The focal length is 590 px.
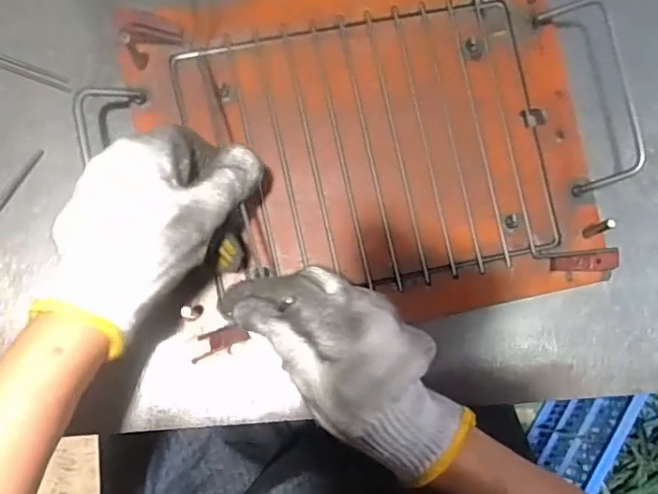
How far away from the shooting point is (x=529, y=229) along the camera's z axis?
418 millimetres

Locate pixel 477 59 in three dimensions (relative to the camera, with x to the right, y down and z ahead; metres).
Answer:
(0.108, -0.132, 0.435)

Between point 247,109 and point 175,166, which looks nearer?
point 175,166

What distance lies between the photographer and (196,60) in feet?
1.391

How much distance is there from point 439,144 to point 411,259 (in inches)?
3.31

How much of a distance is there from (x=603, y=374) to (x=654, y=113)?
20.3 centimetres

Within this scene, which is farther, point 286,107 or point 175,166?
point 286,107

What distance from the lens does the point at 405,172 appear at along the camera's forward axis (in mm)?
421

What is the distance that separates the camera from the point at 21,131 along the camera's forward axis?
1.403 ft

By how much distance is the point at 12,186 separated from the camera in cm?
42.1

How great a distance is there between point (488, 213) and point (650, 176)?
13.1cm

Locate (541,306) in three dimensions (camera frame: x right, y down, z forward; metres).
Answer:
(0.156, 0.045, 0.418)

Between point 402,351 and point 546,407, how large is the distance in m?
0.877

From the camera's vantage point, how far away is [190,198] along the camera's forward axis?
1.060ft

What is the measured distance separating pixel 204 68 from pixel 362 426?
0.266 metres

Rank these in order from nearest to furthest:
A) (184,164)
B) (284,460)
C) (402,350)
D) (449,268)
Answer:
(402,350) → (184,164) → (449,268) → (284,460)

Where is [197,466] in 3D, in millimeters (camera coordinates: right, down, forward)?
(-120, 202, 525)

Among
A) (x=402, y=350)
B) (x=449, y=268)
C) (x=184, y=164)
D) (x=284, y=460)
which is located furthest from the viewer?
(x=284, y=460)

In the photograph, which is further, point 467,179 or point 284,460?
point 284,460

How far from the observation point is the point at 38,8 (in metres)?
0.445

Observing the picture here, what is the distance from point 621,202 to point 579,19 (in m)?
0.143

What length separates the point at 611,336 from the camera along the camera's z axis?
0.420m

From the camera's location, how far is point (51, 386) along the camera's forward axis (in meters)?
0.276
